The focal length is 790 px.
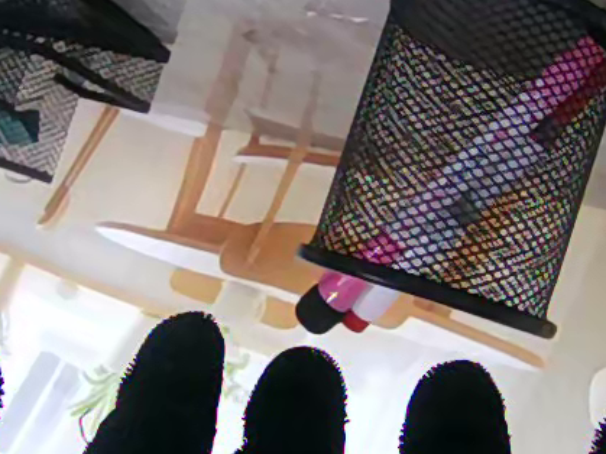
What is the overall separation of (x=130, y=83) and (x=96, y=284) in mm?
298

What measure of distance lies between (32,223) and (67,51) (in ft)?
1.28

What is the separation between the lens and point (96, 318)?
27.04 inches

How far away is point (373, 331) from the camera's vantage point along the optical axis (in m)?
0.55

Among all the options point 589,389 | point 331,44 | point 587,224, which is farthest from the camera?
point 587,224

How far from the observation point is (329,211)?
0.27m

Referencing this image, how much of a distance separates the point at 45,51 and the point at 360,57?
0.17 metres

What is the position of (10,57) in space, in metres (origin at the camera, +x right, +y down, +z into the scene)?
(-0.159, -0.092, 0.424)

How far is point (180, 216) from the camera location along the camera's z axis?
2.281 feet

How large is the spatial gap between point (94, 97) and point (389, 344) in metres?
0.26

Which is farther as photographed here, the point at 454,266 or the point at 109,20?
the point at 109,20

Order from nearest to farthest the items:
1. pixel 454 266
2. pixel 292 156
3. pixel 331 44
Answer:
pixel 454 266 → pixel 331 44 → pixel 292 156

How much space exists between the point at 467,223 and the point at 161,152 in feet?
1.72

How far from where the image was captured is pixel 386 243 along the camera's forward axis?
25.2cm

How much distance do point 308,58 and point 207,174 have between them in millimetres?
322

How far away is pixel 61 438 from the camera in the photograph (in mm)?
644

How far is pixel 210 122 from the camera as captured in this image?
0.68 metres

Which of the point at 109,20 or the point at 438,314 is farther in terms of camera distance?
the point at 438,314

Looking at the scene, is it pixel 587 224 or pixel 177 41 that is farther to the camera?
pixel 587 224

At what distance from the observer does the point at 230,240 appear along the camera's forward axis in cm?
65.2

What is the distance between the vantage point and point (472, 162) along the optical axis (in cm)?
25.5

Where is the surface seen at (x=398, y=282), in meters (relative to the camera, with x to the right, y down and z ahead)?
(0.029, 0.017, 0.243)

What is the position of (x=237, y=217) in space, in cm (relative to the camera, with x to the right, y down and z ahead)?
(-5.5, -0.7, 66.0)
